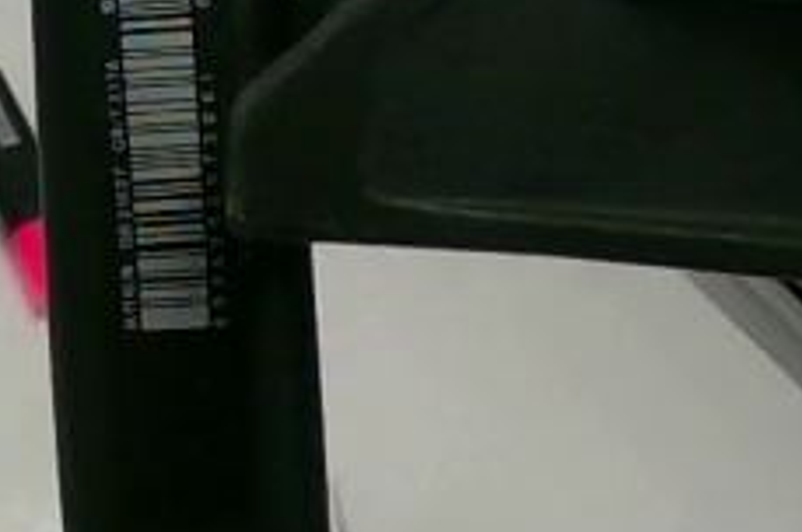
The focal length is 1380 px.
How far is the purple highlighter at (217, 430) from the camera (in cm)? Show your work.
Physical size ≈ 2.5 cm
Edge pixels: (56, 442), (318, 423)
Apparent size = sqrt((318 - 56)^2 + (442 - 423)^2) = 263 px
Distance = focal length * physical size / apparent size = 1380 * 2.5 / 263 = 13.1 cm
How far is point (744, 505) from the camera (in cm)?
60.7
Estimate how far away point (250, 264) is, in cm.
12.8
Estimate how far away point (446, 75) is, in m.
0.116
